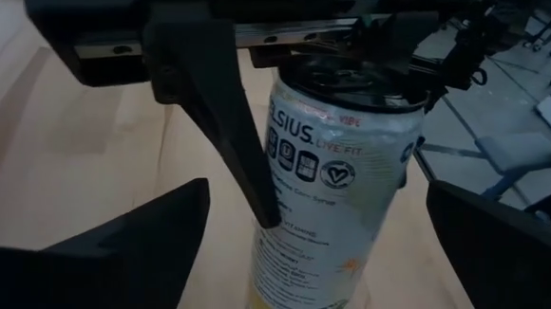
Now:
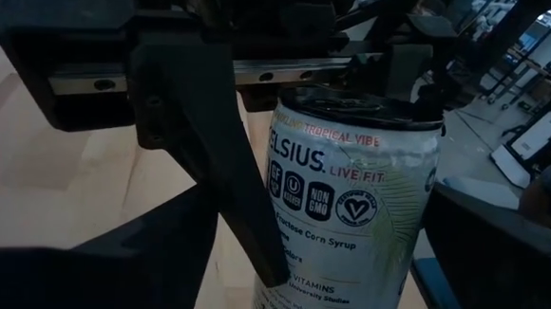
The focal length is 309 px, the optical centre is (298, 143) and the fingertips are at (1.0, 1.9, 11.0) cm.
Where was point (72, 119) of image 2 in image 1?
[96, 76]
